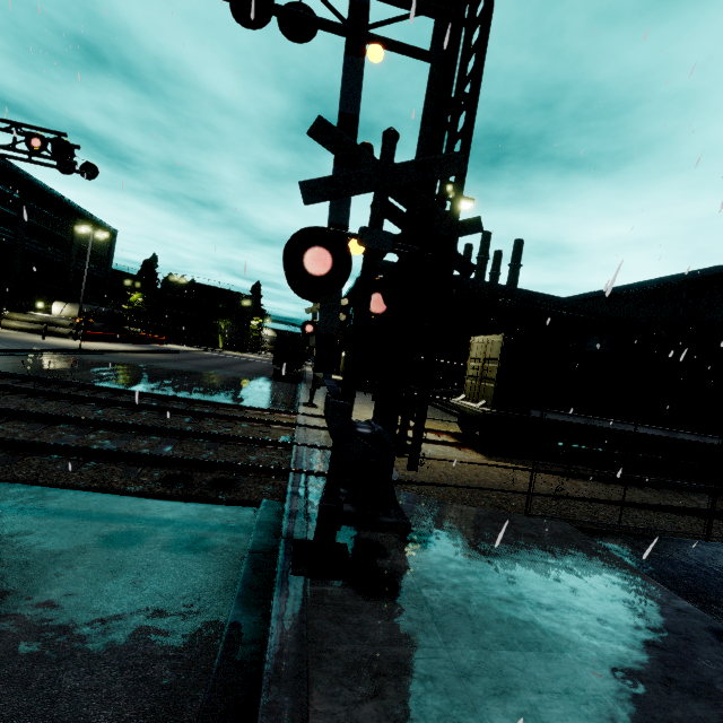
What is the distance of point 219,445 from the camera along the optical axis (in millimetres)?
8648

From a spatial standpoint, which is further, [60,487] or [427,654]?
[60,487]

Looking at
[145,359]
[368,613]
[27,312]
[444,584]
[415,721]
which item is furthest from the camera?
[27,312]

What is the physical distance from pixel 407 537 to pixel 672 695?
2.97m

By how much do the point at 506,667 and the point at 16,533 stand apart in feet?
18.2

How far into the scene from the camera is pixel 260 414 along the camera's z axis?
44.1ft

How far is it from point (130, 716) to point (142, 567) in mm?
1787

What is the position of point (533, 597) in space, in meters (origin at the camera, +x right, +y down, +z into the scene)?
(2.04, 2.79, 4.29)

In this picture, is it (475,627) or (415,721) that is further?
(475,627)

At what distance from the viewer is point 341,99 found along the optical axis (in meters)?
4.15

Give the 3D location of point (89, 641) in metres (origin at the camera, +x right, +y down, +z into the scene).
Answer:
(-2.29, 2.36, 3.05)

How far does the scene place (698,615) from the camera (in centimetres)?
448

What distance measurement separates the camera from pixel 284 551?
4.33m

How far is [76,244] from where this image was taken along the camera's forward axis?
141ft

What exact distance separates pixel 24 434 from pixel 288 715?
8.18 metres

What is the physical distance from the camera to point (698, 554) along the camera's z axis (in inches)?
270

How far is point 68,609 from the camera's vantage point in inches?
131

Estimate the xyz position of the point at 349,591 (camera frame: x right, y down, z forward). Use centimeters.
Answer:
(-13, 244, 384)

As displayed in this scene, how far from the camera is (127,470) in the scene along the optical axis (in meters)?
6.33

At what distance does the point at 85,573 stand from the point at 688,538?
1035 centimetres

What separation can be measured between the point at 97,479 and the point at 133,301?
246ft

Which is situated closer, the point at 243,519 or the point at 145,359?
the point at 243,519

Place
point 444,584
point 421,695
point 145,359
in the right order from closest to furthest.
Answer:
point 421,695, point 444,584, point 145,359
